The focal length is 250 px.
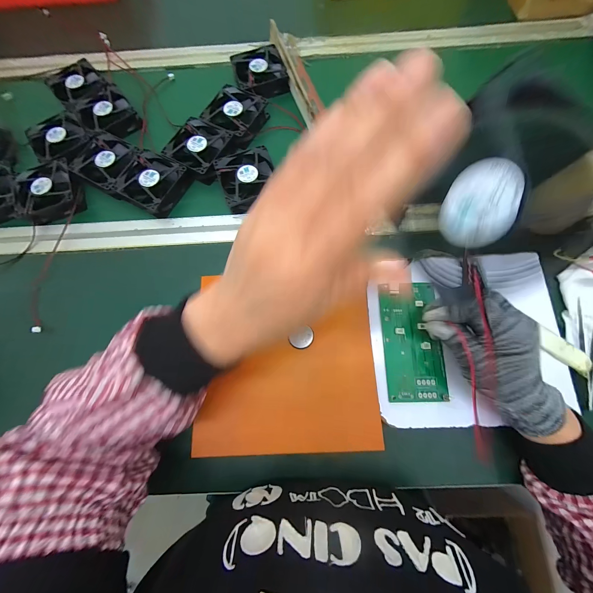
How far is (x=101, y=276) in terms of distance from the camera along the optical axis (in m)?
0.503

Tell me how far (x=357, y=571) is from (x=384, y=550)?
0.080 ft

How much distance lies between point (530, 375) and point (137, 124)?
60.4 centimetres

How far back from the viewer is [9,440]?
18.2 cm

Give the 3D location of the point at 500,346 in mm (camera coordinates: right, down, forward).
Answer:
(172, 42, 212)

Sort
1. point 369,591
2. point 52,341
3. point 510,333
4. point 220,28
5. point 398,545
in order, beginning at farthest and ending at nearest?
point 220,28 > point 52,341 > point 510,333 > point 398,545 > point 369,591

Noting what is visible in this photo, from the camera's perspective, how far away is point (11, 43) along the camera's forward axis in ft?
1.588

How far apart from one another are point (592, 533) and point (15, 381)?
69.2cm

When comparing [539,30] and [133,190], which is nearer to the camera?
[133,190]

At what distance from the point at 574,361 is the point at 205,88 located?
0.657 metres

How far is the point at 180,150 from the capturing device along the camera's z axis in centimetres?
37.2

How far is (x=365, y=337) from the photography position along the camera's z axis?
0.284m

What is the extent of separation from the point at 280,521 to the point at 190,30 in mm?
1148

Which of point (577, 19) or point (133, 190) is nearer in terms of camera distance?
point (133, 190)

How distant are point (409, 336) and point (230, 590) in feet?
0.848

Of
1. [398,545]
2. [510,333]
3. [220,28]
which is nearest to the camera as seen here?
[398,545]

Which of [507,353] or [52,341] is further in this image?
[52,341]

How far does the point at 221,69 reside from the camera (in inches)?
17.72

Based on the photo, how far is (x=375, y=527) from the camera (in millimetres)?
198

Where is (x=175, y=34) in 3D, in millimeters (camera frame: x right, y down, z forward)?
(-355, -769, 738)

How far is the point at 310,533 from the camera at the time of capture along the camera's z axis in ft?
0.636

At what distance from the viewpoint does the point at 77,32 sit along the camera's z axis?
0.513m

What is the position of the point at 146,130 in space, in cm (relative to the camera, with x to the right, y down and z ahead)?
(-24.2, -26.7, 40.4)
